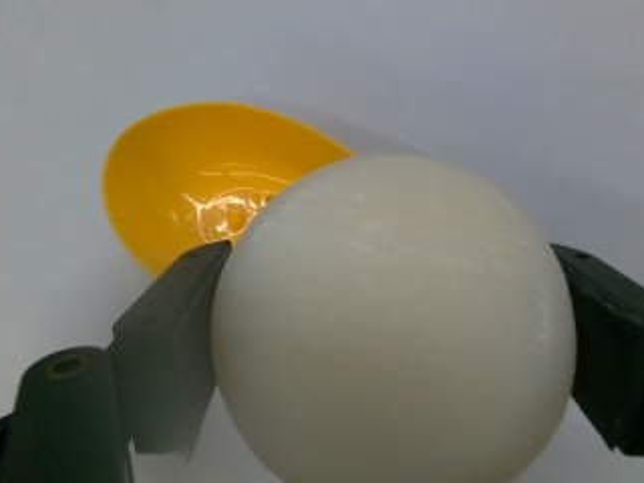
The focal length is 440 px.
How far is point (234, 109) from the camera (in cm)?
17.8
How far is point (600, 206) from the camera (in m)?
0.194
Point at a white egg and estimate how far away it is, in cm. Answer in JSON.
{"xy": [393, 337], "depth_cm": 7.1}
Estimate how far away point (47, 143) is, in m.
0.247
